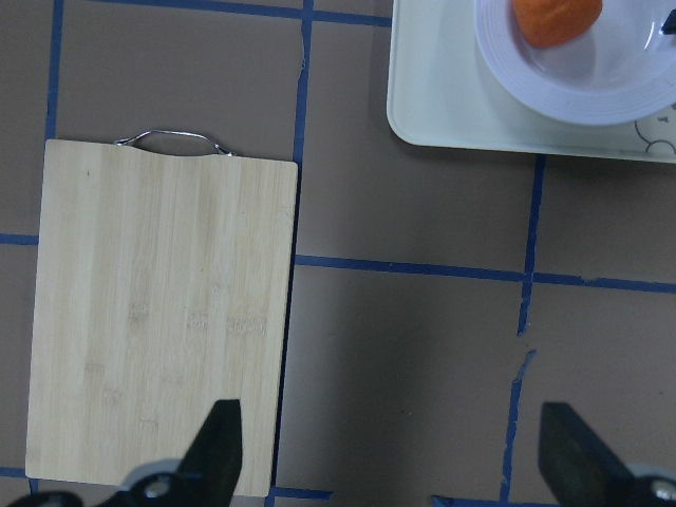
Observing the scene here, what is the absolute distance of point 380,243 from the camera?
0.49 metres

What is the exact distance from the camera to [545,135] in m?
0.49

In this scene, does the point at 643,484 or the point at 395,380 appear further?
the point at 395,380

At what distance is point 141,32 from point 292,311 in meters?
0.31

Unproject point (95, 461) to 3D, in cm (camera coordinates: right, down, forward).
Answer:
(-24.3, 20.4, 48.5)

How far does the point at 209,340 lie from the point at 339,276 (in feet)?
0.47

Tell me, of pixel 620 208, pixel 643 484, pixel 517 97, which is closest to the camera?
pixel 643 484

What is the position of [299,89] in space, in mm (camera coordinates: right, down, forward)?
(-41, -163, 481)

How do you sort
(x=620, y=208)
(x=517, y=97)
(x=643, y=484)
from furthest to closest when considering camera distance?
(x=620, y=208) → (x=517, y=97) → (x=643, y=484)

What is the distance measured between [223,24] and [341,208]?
21.2 centimetres

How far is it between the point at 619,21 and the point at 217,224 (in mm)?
444

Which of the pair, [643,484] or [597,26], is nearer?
[643,484]

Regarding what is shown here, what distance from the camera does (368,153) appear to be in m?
0.48

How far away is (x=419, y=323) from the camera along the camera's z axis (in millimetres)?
494

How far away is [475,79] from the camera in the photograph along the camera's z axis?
0.48 metres

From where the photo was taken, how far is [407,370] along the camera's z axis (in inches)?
19.54

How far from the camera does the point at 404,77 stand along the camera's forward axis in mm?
480

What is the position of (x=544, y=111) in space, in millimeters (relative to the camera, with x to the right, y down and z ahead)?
(192, -136, 463)

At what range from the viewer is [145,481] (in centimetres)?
10.3

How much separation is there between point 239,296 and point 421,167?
0.723 feet

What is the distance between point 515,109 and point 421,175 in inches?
4.49

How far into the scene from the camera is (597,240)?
49.3 centimetres

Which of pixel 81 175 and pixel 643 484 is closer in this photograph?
pixel 643 484
